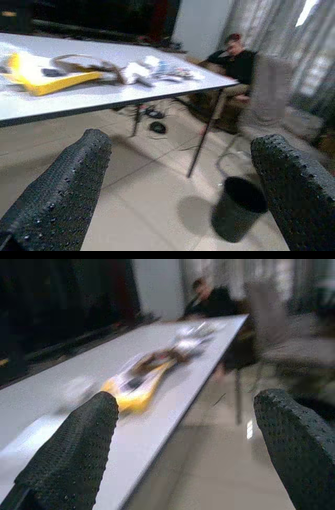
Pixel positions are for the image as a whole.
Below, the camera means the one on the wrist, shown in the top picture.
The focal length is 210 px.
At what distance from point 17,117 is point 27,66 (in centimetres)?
16.1

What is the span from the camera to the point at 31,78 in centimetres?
45.7

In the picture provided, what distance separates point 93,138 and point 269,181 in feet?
0.243

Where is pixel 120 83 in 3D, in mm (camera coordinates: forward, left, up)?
(642, 143, 115)

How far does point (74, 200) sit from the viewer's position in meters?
0.066

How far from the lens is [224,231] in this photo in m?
1.056

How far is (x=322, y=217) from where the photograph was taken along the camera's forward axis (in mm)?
61

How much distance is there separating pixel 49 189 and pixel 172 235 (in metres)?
1.104

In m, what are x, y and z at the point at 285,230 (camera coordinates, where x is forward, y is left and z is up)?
(0.076, -0.042, -0.039)

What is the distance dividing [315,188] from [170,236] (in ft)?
3.589

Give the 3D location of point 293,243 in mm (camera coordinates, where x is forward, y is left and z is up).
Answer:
(72, -43, -41)

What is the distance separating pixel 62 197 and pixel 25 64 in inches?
20.60

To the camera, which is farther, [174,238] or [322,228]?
[174,238]

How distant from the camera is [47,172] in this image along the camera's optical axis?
6.7 centimetres

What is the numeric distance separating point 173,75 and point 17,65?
0.540 meters

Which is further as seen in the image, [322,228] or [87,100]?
[87,100]

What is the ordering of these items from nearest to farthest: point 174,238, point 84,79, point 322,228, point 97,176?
point 322,228
point 97,176
point 84,79
point 174,238

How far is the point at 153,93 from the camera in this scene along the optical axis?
657mm

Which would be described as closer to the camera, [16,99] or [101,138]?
[101,138]

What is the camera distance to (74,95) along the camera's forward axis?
0.496 m

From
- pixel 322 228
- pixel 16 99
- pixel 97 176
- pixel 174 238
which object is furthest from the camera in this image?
pixel 174 238

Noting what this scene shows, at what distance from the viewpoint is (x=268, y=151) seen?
89 mm

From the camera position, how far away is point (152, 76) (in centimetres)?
70.8
